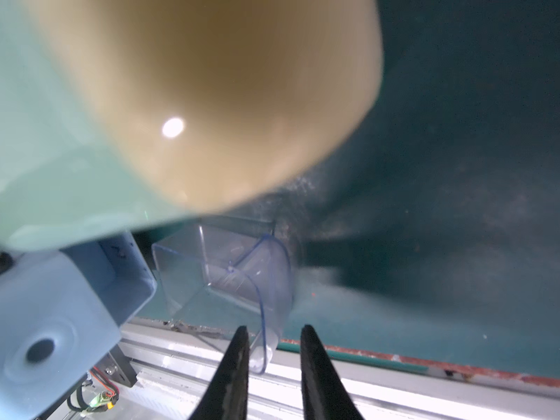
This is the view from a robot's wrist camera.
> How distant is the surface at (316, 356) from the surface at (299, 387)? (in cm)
Approximately 10.4 cm.
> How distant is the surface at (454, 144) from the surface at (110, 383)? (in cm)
Approximately 42.3 cm.
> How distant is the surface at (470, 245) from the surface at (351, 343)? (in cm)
Approximately 7.3 cm.
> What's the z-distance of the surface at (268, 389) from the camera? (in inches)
The camera is 6.8 in from the surface at (268, 389).
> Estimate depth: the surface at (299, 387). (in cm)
15.8 cm, roughly.
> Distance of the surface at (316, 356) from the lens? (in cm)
About 7.7 cm.
